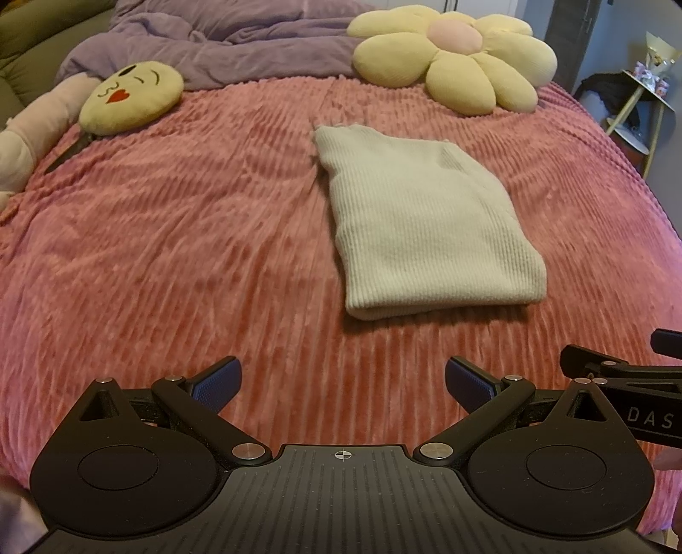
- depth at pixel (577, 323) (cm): 27.6
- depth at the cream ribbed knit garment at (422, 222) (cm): 27.8
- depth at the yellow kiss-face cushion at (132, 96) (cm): 45.5
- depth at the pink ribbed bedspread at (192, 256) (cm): 31.0
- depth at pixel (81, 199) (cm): 37.7
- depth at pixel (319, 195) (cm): 37.6
